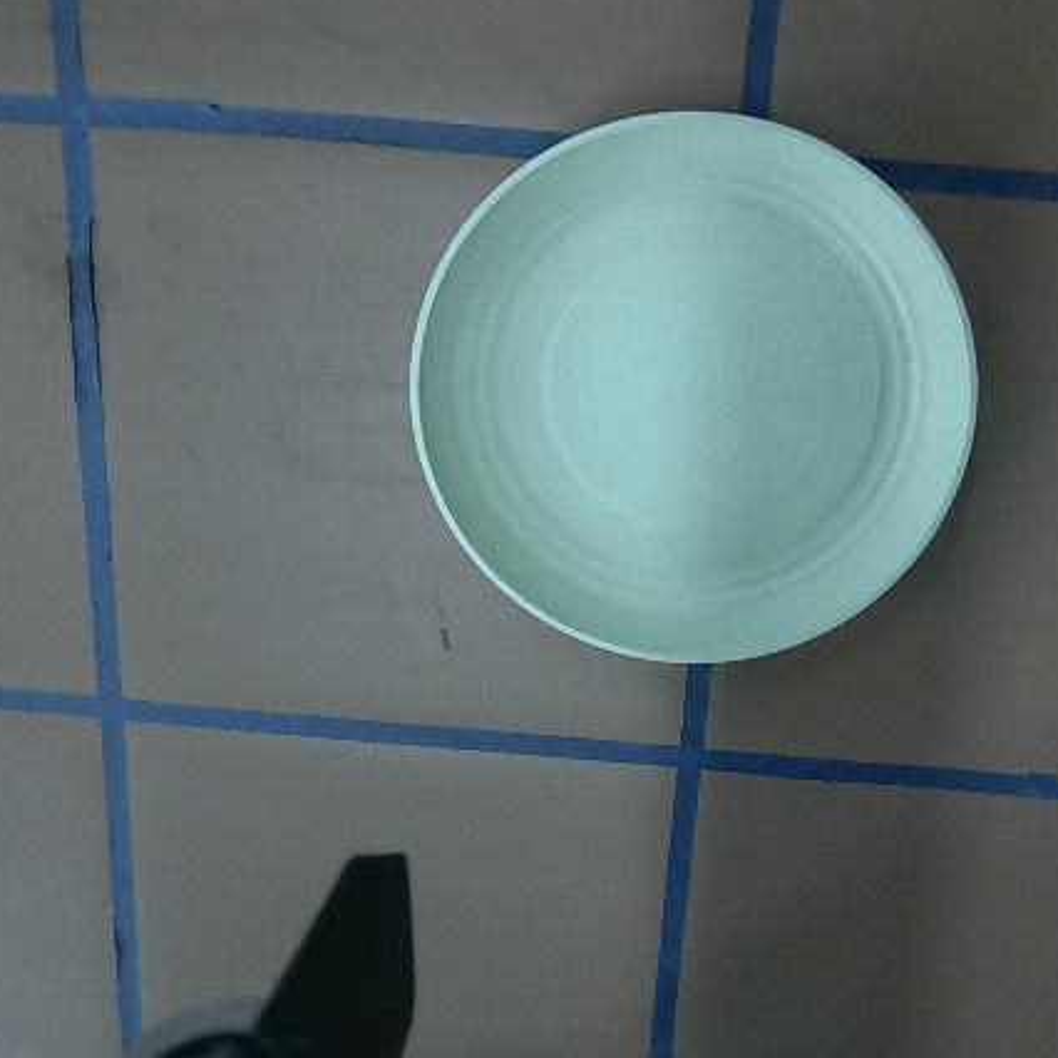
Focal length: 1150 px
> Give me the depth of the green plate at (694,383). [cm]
42.7 centimetres from the camera.
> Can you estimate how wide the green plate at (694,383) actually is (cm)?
Close to 20.0 centimetres.
